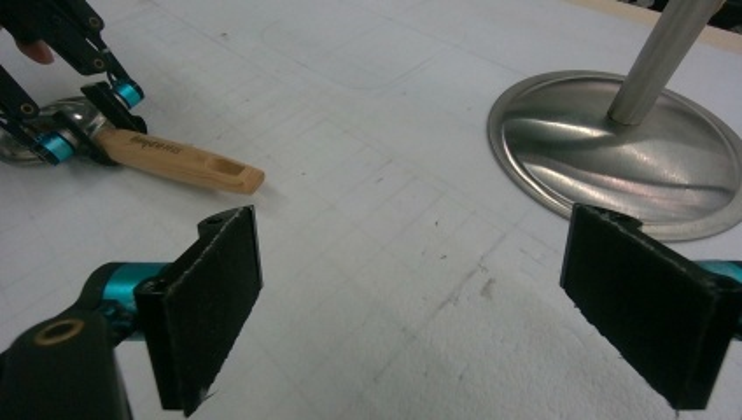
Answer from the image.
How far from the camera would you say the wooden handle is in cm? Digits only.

20.7

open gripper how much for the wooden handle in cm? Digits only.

2.1

